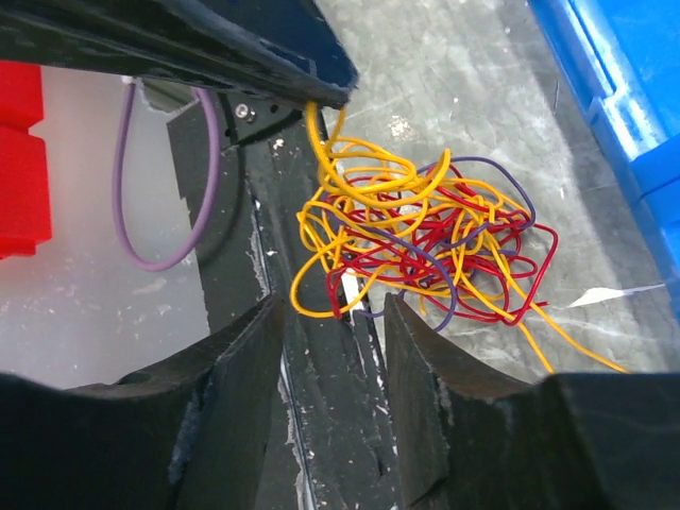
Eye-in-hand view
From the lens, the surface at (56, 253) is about 37.8 centimetres away.
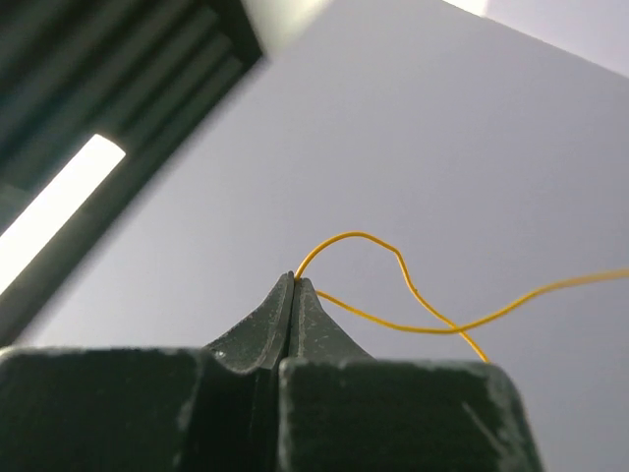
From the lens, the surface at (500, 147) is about 74.6 centimetres away.
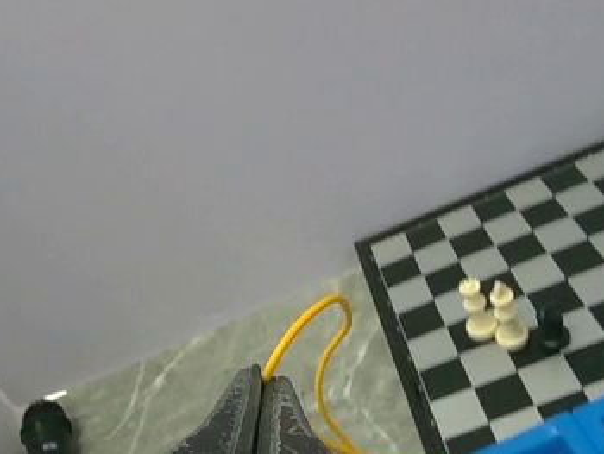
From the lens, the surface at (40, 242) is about 64.3 centimetres away.
